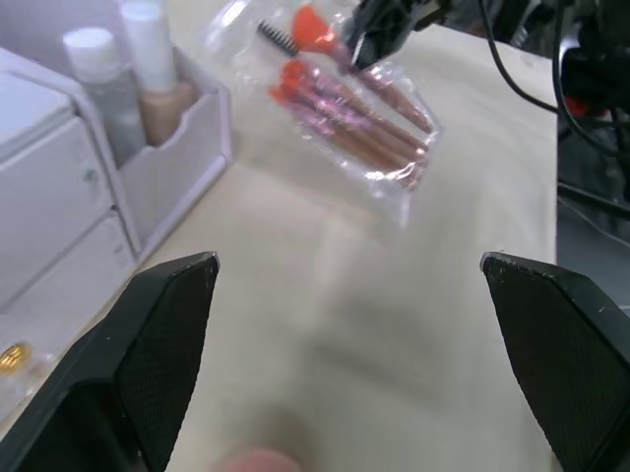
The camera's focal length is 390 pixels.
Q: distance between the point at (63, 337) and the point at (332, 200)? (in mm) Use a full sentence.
The vector from the point at (63, 337) to the point at (332, 200) has a length of 204 mm.
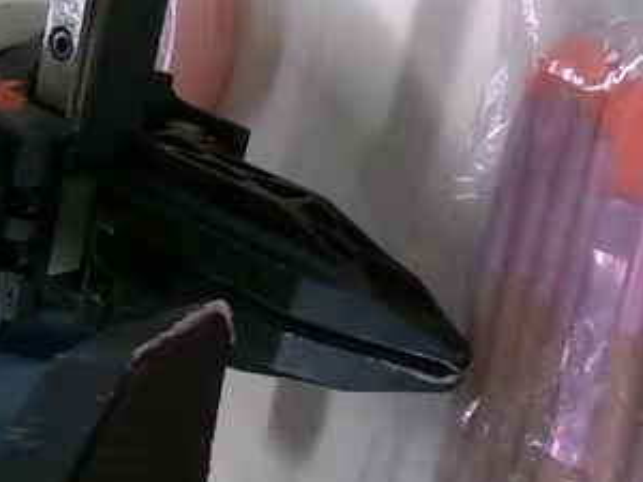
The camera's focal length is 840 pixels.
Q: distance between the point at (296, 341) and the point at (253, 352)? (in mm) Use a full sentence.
The vector from the point at (296, 341) to the point at (253, 352) has a length of 11 mm.
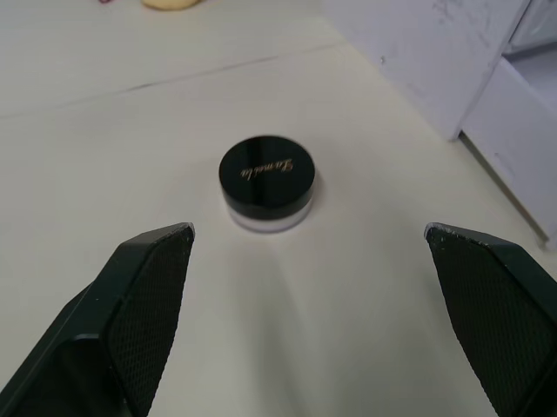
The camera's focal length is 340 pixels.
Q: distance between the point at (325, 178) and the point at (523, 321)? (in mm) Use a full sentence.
The vector from the point at (325, 178) to the point at (523, 321) has a length of 164 mm.
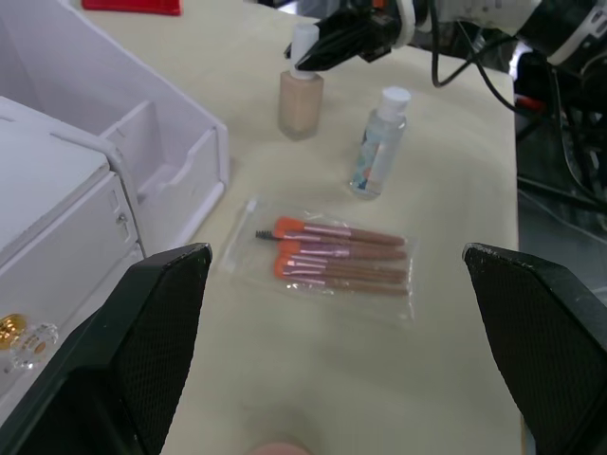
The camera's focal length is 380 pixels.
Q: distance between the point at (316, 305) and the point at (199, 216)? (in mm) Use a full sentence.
The vector from the point at (316, 305) to the point at (199, 216) has a length of 115 mm.
